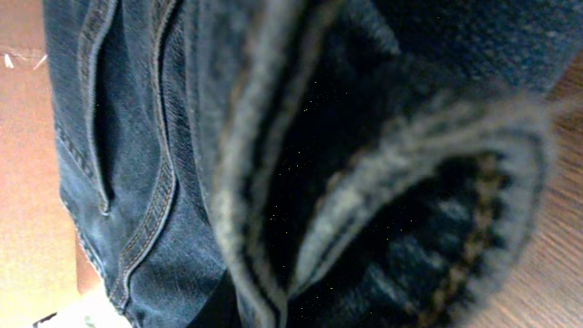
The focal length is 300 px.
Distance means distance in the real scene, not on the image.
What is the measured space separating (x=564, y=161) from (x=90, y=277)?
485 millimetres

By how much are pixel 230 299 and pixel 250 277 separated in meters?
0.012

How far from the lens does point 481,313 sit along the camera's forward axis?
89mm

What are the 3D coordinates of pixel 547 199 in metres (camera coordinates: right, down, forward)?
(0.065, 0.009, 0.075)

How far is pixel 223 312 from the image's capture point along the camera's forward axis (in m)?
0.060

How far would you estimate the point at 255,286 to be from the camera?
0.249 feet

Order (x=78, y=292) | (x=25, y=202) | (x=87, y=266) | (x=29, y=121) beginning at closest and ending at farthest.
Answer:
(x=29, y=121), (x=25, y=202), (x=87, y=266), (x=78, y=292)

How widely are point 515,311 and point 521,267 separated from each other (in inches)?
0.55

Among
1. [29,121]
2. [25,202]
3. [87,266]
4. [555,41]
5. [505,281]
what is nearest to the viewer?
[555,41]

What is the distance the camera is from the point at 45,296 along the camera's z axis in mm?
420

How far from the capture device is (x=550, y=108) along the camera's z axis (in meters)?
0.070

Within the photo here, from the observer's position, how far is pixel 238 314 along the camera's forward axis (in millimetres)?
63

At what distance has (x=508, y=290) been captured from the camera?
0.084 m

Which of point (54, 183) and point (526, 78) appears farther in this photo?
point (54, 183)

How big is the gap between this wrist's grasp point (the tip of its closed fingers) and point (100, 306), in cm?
41.4

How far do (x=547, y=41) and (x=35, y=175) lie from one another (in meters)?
0.422

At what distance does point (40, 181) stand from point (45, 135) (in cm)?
6.1

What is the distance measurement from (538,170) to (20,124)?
38.6 centimetres

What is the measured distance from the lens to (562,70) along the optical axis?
0.065 m

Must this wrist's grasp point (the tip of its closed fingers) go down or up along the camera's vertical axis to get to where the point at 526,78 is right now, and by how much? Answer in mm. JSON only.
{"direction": "up", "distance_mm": 53}

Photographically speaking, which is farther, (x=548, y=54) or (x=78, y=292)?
(x=78, y=292)

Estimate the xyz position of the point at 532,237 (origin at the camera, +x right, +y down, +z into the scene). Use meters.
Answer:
(0.064, 0.019, 0.078)

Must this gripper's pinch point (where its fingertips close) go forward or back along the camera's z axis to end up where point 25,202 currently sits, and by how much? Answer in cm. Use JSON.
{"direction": "forward", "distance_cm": 23.3}

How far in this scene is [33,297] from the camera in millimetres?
406

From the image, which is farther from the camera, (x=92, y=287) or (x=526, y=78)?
(x=92, y=287)

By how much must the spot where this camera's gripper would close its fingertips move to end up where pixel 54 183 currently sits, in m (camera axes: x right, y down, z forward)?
(-0.274, -0.012, 0.242)

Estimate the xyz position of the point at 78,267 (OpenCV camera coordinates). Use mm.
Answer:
(-308, 148, 422)
